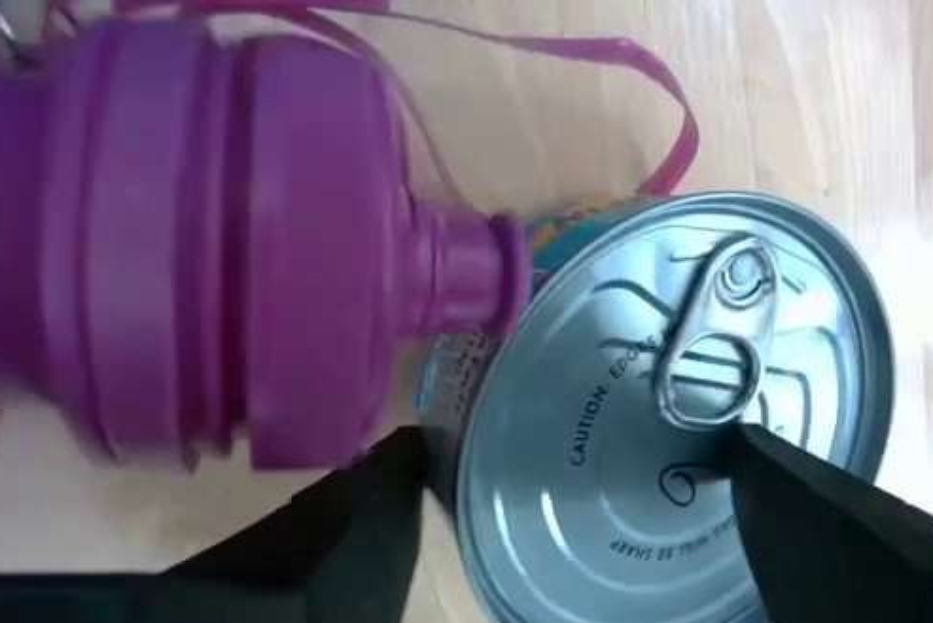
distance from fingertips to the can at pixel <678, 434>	2.1 centimeters
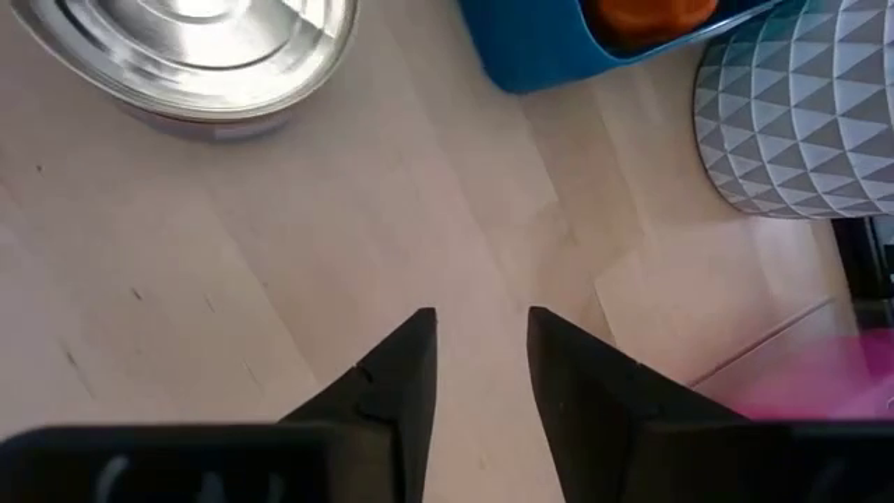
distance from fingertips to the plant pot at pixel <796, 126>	22.2 centimeters
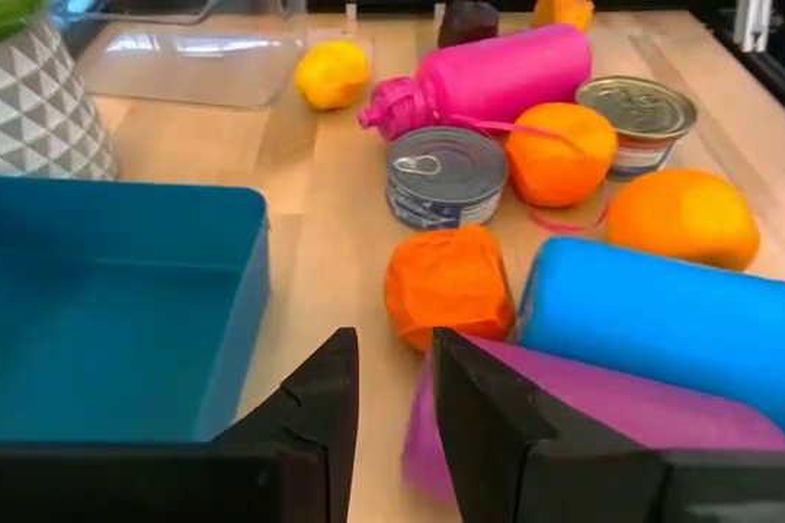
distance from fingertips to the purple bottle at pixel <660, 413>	13.7 centimeters
